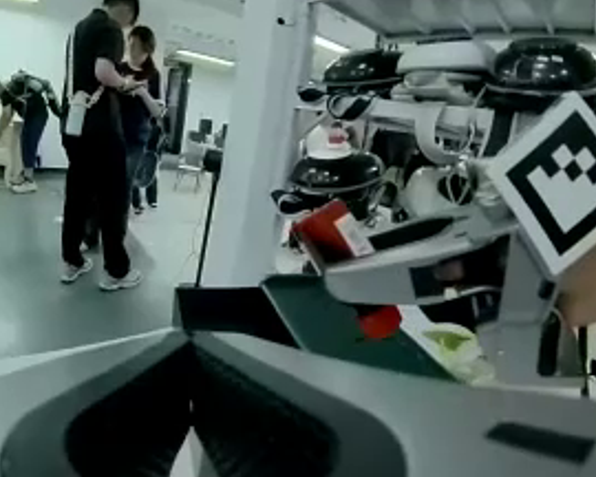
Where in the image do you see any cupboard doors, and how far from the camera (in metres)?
Not in this picture
